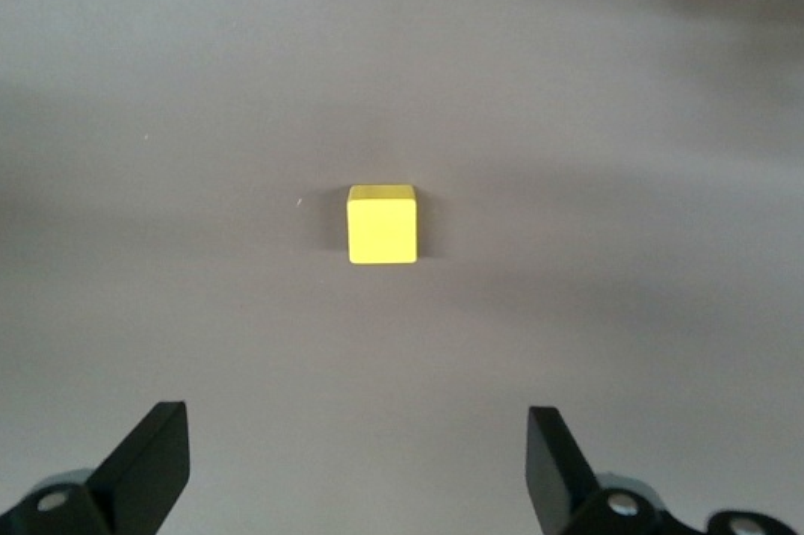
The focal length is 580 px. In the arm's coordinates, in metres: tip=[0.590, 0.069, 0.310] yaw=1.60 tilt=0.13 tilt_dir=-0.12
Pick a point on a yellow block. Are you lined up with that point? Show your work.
Yellow block: at (383, 211)
Going straight down, the gripper lands at: (389, 204)
Gap right in the image ~ -0.004 m
Gap up in the image ~ -0.005 m
Image right, in the arm's axes = (cos(yaw), sin(yaw)) = (cos(1.60), sin(1.60)) = (-0.029, 1.000)
Image up, in the arm's axes = (-sin(yaw), cos(yaw)) = (-1.000, -0.029)
Move = gap right * image right + gap up * image up = -0.004 * (-0.029, 1.000) + (-0.005) * (-1.000, -0.029) = (0.005, -0.004) m
Goal = tip + move = (0.590, 0.069) + (0.005, -0.004) = (0.595, 0.065) m
Length of the move = sqrt(0.005**2 + (-0.004)**2) = 0.006 m
Lined up (within 0.02 m)? 0.006 < 0.02, so yes
